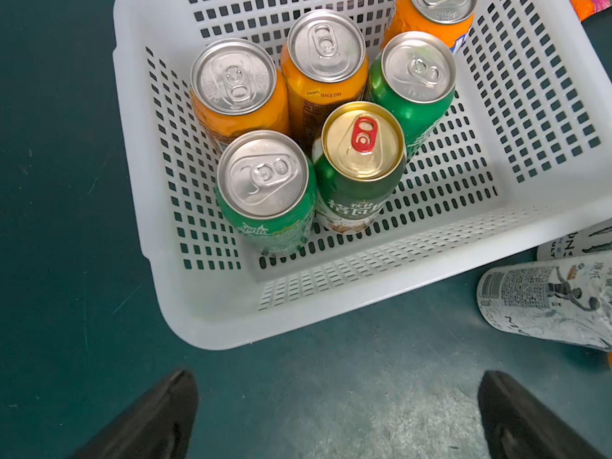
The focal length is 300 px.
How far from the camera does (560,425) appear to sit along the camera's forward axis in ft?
0.209

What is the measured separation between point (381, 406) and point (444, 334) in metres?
0.084

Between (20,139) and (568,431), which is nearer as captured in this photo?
(568,431)

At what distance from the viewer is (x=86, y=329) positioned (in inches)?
11.40

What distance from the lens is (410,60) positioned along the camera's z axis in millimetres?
201

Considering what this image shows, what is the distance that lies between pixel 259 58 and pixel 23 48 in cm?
30.8

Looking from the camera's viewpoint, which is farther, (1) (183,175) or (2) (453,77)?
(1) (183,175)

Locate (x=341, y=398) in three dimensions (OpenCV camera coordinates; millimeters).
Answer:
(33, 139, 271)

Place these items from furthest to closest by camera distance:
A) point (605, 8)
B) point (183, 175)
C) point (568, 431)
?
1. point (605, 8)
2. point (183, 175)
3. point (568, 431)

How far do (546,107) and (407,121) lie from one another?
0.483 feet

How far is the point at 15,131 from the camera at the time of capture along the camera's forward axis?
327 mm

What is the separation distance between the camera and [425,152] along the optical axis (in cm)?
31.1

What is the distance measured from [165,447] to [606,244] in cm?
29.6

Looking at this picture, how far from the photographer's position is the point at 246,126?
0.200 meters

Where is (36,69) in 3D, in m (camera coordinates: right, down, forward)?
(-0.276, -0.156, 0.339)

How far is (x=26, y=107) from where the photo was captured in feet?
1.088

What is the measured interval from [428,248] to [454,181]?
119 millimetres

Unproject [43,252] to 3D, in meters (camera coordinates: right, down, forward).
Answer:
(-0.235, 0.019, 0.303)

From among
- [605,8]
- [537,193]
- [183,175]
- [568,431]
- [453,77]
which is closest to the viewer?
[568,431]

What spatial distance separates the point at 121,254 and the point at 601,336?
0.367 metres

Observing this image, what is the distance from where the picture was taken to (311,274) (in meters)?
0.260

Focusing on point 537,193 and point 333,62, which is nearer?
point 333,62

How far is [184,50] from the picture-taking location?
0.274m
